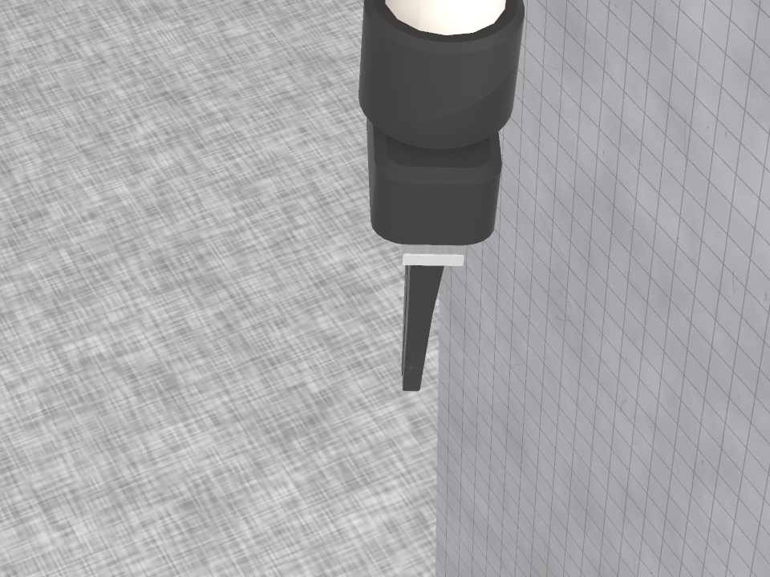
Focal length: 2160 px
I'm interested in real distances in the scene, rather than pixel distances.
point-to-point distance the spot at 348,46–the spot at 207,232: 0.40 m
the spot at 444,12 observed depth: 0.77 m
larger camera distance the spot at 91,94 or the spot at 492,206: The spot at 91,94
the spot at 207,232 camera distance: 2.58 m
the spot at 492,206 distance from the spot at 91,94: 2.01 m
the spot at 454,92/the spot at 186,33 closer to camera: The spot at 454,92
